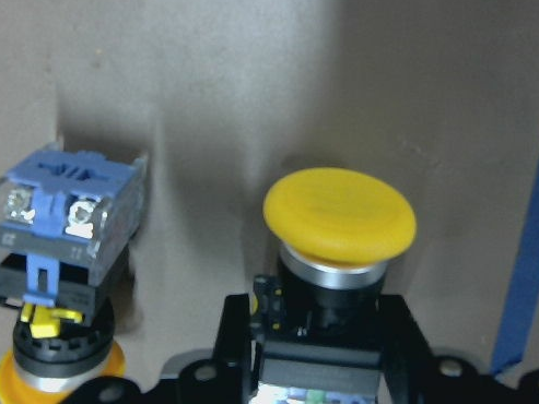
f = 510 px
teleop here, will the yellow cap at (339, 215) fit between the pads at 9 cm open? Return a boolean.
True

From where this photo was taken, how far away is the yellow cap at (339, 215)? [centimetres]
Approximately 12.6 cm.

